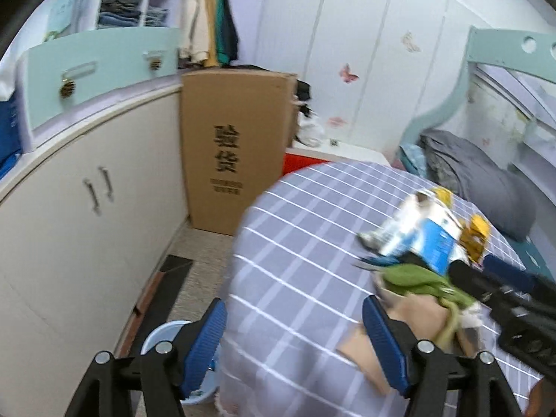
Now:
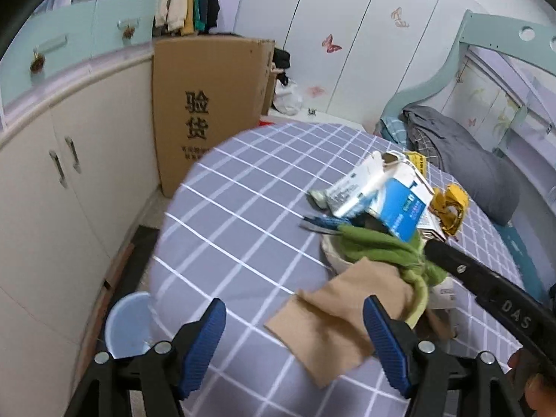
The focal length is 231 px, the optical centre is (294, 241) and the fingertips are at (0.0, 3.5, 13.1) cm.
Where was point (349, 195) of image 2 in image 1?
[391, 234]
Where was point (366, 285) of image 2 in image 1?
[413, 313]
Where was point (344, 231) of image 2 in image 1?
[391, 268]
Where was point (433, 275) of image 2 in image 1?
[462, 300]
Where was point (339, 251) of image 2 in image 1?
[388, 285]
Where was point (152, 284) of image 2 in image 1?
[230, 319]
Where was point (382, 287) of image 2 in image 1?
[424, 313]
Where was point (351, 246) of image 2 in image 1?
[399, 280]
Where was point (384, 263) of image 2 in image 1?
[427, 292]
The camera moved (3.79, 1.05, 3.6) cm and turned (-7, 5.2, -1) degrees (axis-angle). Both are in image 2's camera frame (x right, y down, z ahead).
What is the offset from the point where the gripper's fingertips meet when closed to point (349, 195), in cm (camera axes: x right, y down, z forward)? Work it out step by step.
Match in image 1: (391, 234)
Lens distortion: too large to triangulate
Depth by eye ≈ 21.5 cm
Right of the camera ≈ 5.3 cm
Down from the camera ≈ -4.5 cm
Offset = (right, down, depth) − fingertips = (5.3, -4.5, 21.5) − (0.0, 3.5, 13.1) = (5.3, -8.0, 8.4) cm
Is that point where the fingertips would close? no
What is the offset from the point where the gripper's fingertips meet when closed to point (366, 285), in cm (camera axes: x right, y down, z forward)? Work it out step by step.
Match in image 1: (413, 313)
Lens distortion: too large to triangulate
Depth by eye ≈ 14.2 cm
Right of the camera ≈ 4.7 cm
Down from the camera ≈ 2.9 cm
Offset = (right, down, depth) − fingertips = (4.7, 2.9, 14.2) − (0.0, 3.5, 13.1) = (4.7, -0.6, 1.1) cm
Is that point where the fingertips would close? maybe
